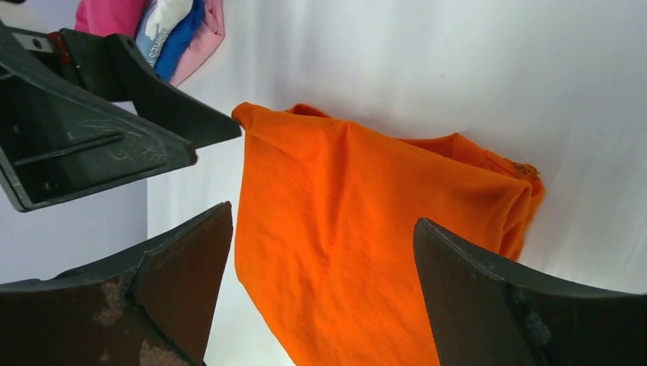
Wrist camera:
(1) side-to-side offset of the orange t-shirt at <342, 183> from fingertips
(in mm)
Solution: 15 mm right.
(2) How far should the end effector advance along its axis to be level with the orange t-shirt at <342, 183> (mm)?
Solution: Close to 66 mm.
